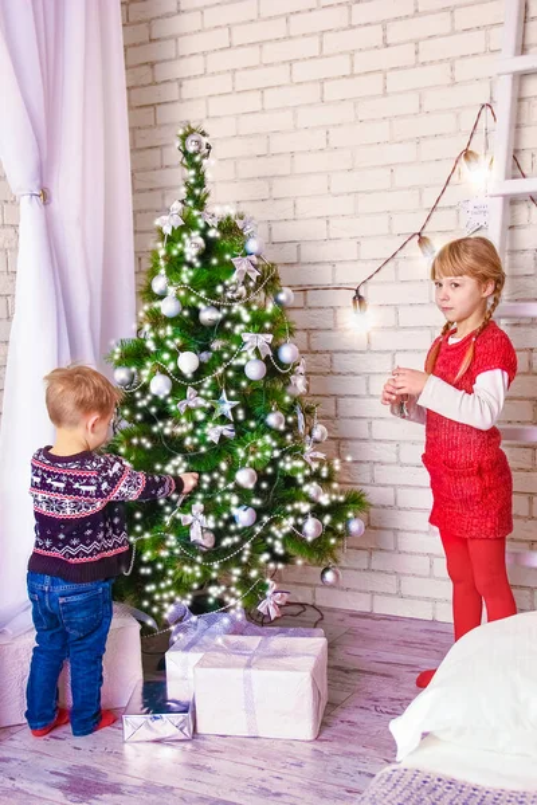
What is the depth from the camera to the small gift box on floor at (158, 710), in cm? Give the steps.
Edges: (122, 716), (194, 716)
Actual size across the line of sight ≈ 17.2 cm
Size in the image = 194 - 122 = 72 px
Focal length ≈ 900 px
Depth = focal length * actual size / size in the image = 900 * 17.2 / 72 = 215.0 cm
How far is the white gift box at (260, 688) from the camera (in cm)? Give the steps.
Edges: (193, 688), (328, 688)
Actual size across the line of sight ≈ 32.2 cm
Size in the image = 328 - 193 = 135 px
Depth = focal length * actual size / size in the image = 900 * 32.2 / 135 = 214.7 cm
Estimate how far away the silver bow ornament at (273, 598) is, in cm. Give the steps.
Edges: (276, 583), (262, 615)
Actual size across the line of sight ≈ 9.4 cm
Size in the image = sqrt((276 - 262)^2 + (615 - 583)^2) = 35 px
Depth = focal length * actual size / size in the image = 900 * 9.4 / 35 = 241.7 cm
